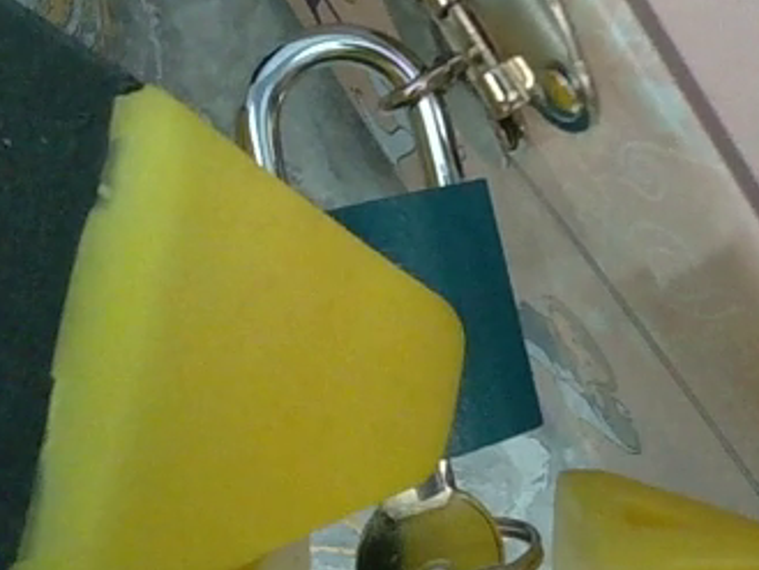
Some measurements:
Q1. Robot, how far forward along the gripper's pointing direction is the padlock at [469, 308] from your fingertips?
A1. The padlock at [469, 308]: 6 mm.

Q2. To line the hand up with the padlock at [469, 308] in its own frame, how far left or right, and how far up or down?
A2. Go 4 mm to the right and 22 mm up.

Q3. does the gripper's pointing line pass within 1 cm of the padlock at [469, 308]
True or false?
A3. False

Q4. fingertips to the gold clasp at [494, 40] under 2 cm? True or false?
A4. False

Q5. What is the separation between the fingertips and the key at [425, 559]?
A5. Around 5 mm, I'd say.

